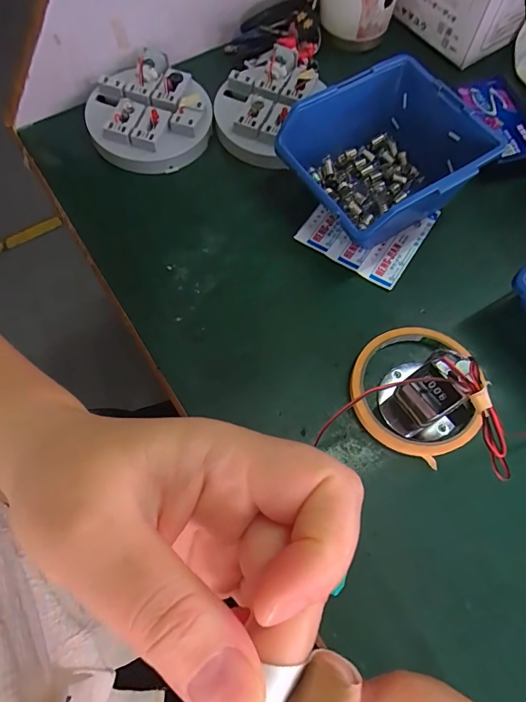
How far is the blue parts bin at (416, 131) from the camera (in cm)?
32.0
